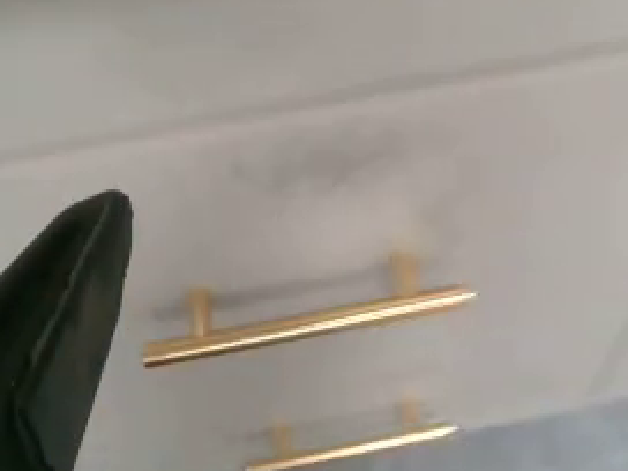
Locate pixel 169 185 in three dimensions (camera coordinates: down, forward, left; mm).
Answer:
(-18, 278, 52)

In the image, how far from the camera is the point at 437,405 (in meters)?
0.528

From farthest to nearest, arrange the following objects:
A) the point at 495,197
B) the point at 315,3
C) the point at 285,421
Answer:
the point at 285,421 > the point at 495,197 > the point at 315,3

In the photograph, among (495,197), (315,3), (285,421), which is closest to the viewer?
(315,3)

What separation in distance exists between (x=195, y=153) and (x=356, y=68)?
64 mm

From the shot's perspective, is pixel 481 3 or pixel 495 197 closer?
pixel 481 3

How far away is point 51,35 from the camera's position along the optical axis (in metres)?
0.214

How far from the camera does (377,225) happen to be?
32.1cm

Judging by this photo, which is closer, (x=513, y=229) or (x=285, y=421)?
(x=513, y=229)

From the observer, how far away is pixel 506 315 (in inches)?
16.43

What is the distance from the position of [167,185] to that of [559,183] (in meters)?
0.164

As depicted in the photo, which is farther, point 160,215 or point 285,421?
point 285,421

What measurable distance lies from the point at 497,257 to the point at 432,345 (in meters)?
0.093

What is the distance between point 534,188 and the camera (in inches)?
12.54

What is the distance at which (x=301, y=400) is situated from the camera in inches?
18.65

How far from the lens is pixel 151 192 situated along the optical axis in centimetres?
28.0

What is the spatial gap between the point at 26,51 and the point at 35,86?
0.014 m

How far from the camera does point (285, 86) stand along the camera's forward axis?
0.247 metres

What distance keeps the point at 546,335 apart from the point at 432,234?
162 millimetres

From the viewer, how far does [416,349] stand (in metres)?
0.437

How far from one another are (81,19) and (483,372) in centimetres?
36.1

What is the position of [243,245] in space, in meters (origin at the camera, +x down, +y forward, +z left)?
(0.004, 0.316, 0.029)

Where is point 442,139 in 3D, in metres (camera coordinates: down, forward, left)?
(-0.036, 0.283, -0.049)
